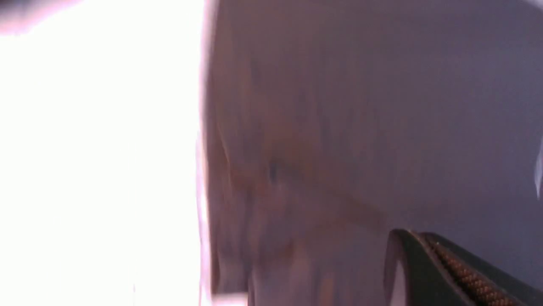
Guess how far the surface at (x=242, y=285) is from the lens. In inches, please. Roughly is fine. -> 12 inches
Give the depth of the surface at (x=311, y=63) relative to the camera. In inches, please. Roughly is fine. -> 12 inches
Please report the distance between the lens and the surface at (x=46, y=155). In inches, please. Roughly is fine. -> 11 inches
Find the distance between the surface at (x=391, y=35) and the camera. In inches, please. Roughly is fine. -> 12 inches
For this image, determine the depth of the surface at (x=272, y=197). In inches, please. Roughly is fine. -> 12 inches
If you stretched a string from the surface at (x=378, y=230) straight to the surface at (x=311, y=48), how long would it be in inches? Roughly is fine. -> 6 inches
